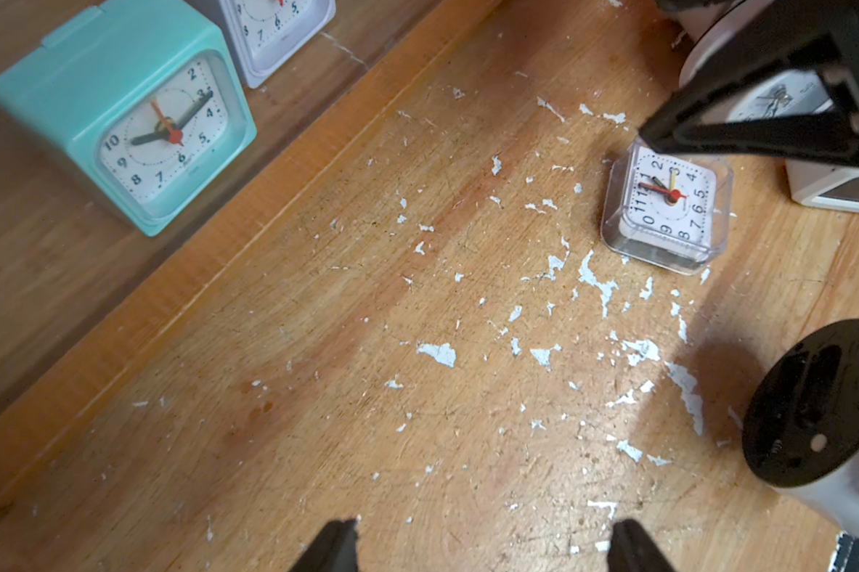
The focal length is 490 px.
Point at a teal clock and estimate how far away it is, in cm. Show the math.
Position in the image: (127, 96)
Edges: (68, 164), (212, 24)
Span in pixels = √((212 - 68)² + (164 - 24)²) = 201 px
True span ≈ 5.9 cm
Depth = focal length · true span / span in pixels = 490 · 5.9 / 201 = 14.4 cm
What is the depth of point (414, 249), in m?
0.241
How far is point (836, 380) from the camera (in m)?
0.223
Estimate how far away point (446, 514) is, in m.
0.212
